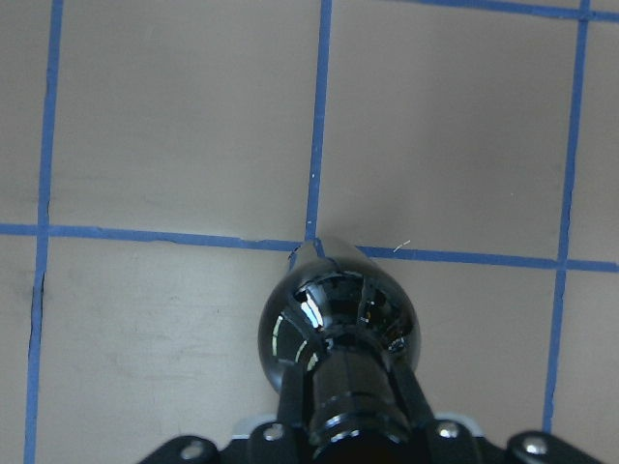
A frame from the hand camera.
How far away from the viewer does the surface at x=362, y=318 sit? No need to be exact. Roughly 179 mm
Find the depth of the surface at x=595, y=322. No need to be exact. Roughly 430 mm
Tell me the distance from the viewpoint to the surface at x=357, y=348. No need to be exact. Roughly 154 mm
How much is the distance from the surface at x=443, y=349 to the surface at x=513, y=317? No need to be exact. Roughly 73 mm
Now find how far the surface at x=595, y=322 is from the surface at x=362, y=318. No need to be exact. Roughly 359 mm
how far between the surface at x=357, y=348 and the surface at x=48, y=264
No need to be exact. Roughly 359 mm
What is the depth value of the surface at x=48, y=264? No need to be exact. Roughly 406 mm
